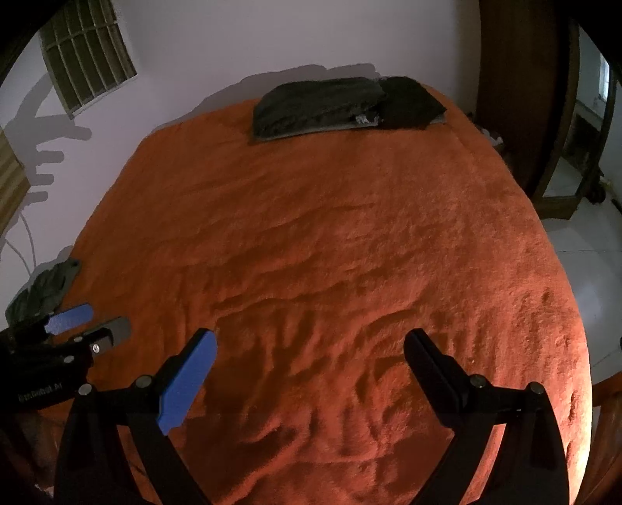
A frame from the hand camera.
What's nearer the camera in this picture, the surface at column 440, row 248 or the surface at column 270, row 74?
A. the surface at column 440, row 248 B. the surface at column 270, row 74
A.
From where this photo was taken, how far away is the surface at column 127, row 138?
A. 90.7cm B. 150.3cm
A.
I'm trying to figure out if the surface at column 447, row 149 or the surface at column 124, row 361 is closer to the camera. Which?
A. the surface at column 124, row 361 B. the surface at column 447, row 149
A.
